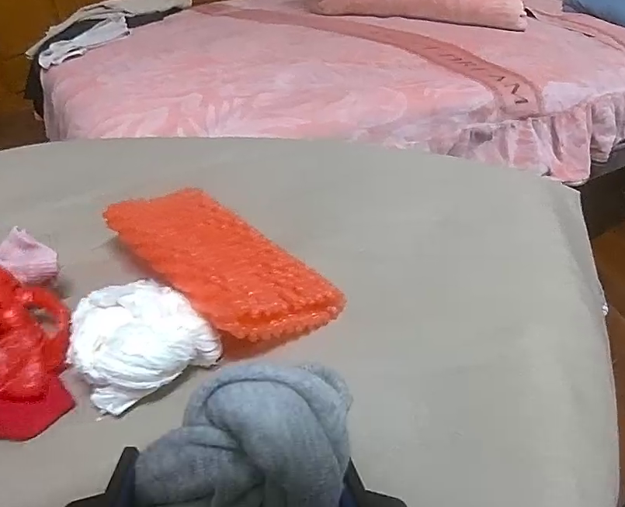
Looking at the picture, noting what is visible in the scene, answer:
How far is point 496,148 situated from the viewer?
2.447ft

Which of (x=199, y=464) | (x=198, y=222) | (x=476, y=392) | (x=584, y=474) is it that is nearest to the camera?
(x=199, y=464)

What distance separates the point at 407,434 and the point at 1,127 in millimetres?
3011

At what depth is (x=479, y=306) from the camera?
21.8 centimetres

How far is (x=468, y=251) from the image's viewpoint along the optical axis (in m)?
0.25

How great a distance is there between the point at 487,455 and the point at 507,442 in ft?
0.04

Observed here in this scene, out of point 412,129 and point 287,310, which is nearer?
point 287,310

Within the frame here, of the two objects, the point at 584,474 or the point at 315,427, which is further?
the point at 584,474

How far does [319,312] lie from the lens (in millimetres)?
204

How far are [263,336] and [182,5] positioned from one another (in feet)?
6.09

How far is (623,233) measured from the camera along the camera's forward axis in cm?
116.4

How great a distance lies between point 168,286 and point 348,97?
1.694ft

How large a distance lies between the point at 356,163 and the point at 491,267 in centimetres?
13.5

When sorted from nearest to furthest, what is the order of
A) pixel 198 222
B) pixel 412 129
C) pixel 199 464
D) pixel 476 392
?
1. pixel 199 464
2. pixel 476 392
3. pixel 198 222
4. pixel 412 129

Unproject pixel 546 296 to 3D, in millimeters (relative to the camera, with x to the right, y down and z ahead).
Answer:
(121, 17, 224)

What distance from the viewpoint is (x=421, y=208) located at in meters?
0.29

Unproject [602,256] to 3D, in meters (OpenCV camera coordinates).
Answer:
(0.754, -0.026, 1.076)

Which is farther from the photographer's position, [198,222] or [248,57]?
[248,57]

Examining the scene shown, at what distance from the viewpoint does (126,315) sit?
0.17 metres

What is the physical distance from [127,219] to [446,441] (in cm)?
18.7

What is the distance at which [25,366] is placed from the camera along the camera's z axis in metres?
0.17

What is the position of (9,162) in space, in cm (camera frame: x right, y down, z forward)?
(-30.4, -10.7, 41.6)

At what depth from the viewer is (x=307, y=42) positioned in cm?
91.1
